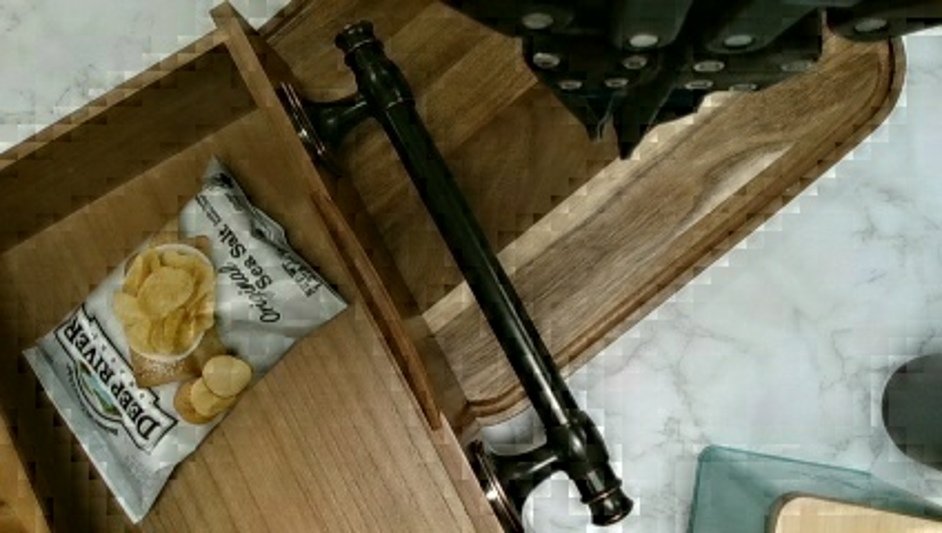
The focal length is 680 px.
### 0.2 metres: is the crinkly chip bag seen at (198, 314) wider than that?
No

### how big is the crinkly chip bag seen at (198, 314) lengthwise
0.176 metres

### what is distance between the long dark metal bar handle seen at (574, 438) and the crinkly chip bag seen at (198, 314)
0.221 metres

